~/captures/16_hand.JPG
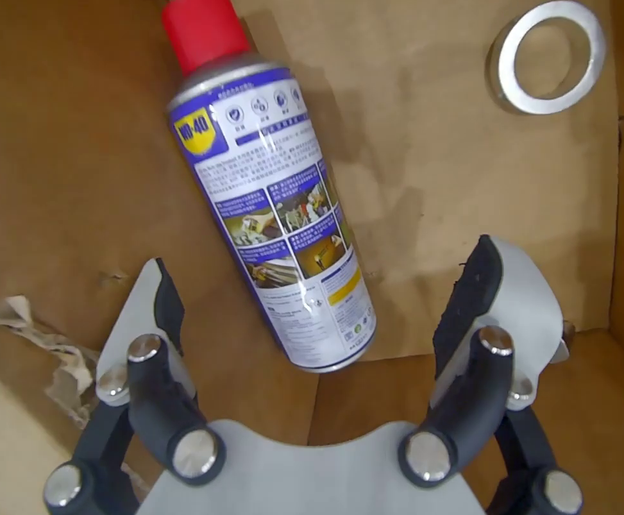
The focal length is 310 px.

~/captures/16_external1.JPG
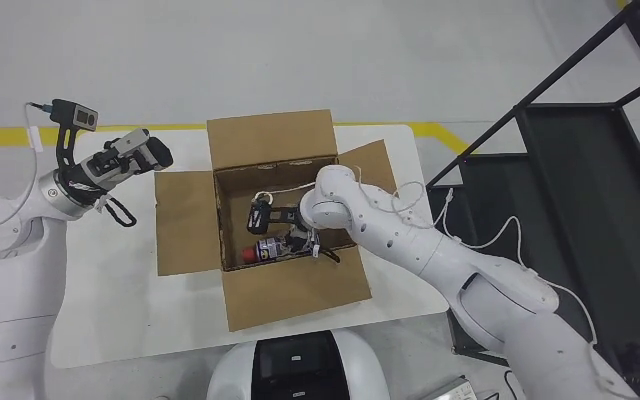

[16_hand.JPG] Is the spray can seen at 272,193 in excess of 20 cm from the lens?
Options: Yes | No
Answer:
No
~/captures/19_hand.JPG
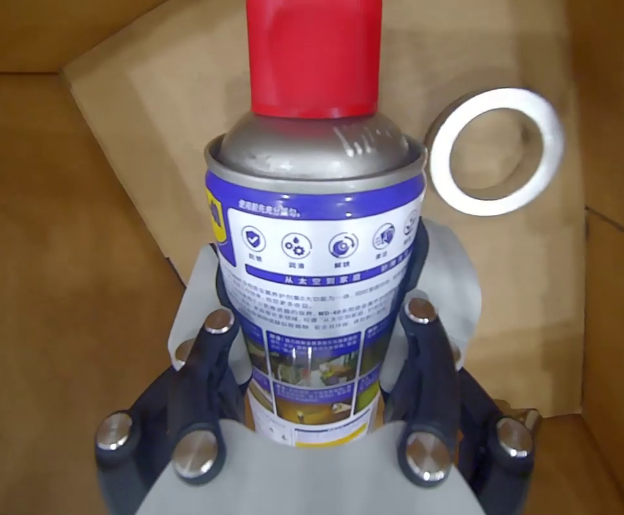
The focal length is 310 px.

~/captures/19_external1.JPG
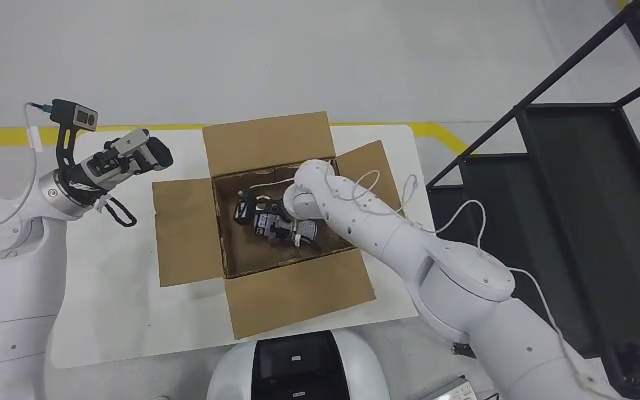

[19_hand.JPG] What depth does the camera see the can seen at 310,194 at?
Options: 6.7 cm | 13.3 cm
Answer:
6.7 cm
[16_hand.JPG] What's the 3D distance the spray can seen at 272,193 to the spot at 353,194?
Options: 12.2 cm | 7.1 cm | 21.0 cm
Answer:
7.1 cm
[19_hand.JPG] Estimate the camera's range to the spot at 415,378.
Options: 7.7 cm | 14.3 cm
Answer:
7.7 cm
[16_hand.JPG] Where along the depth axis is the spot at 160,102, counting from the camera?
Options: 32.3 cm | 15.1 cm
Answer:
15.1 cm
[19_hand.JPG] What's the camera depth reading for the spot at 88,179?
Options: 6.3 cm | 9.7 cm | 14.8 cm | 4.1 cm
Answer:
14.8 cm
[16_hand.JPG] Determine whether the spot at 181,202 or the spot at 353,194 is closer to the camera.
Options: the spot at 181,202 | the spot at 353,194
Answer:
the spot at 181,202
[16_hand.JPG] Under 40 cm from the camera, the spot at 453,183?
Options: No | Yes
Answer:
Yes
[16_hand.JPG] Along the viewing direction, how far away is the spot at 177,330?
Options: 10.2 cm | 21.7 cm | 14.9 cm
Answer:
10.2 cm
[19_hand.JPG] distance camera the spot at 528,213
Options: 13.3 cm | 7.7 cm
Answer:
13.3 cm
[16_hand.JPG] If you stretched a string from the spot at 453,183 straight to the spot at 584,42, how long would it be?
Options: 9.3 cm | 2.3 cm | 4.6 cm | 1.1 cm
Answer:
9.3 cm
